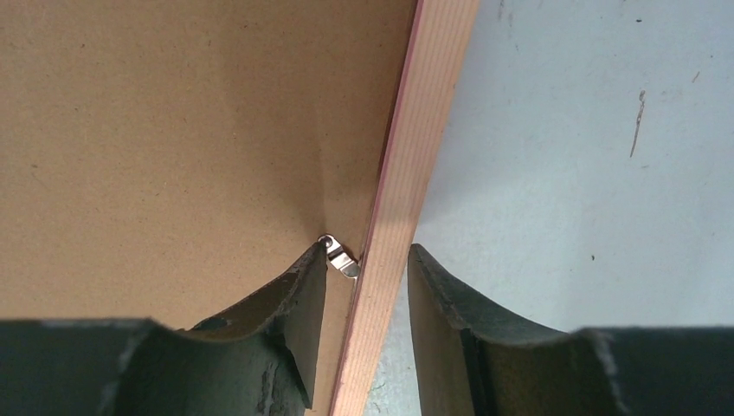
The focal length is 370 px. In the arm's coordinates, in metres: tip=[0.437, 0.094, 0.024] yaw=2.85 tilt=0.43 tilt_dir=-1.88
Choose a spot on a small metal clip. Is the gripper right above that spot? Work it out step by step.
Small metal clip: pixel (343, 262)
Where the gripper would land: (366, 250)
Offset right in the image ≈ -0.010 m
Offset up in the image ≈ -0.009 m
Image right, in the arm's axes = (cos(yaw), sin(yaw)) = (cos(2.85), sin(2.85)) = (-0.958, 0.287)
Image up, in the arm's axes = (-sin(yaw), cos(yaw)) = (-0.287, -0.958)
Move = offset right · image right + offset up · image up = -0.010 · (-0.958, 0.287) + (-0.009) · (-0.287, -0.958) = (0.012, 0.006) m
New position = tip + move = (0.437, 0.094) + (0.012, 0.006) = (0.449, 0.100) m
Length of the move = √(0.012² + 0.006²) = 0.013 m
Lined up (within 0.02 m)? 0.013 < 0.02, so yes
